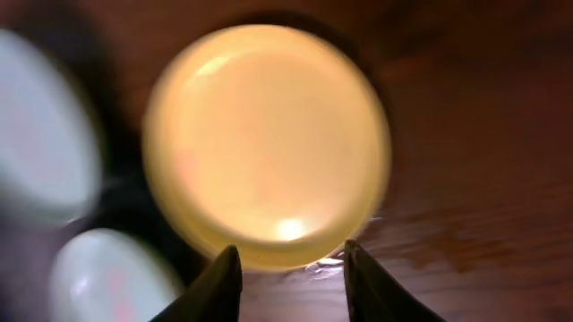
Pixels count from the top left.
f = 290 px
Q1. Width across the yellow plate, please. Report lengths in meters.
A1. I'd put it at 0.211 metres.

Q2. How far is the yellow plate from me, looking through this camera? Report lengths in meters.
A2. Looks like 0.228 metres.

